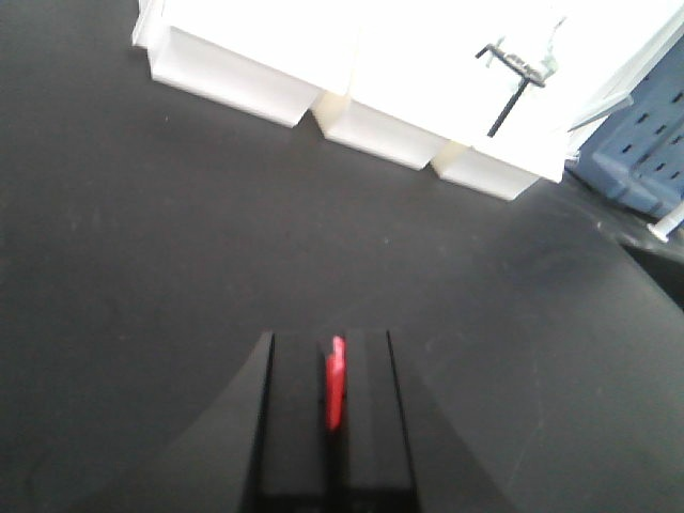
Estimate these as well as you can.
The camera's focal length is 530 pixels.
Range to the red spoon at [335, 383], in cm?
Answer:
9.4cm.
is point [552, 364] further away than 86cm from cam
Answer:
No.
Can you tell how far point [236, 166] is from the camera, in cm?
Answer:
37.2cm.
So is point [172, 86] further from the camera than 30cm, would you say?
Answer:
Yes.
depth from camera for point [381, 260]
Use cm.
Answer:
38.7cm.
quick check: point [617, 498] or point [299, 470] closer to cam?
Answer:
Point [299, 470].
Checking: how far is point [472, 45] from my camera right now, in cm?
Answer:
72.3cm.
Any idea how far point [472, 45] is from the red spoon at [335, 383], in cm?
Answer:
71.6cm.
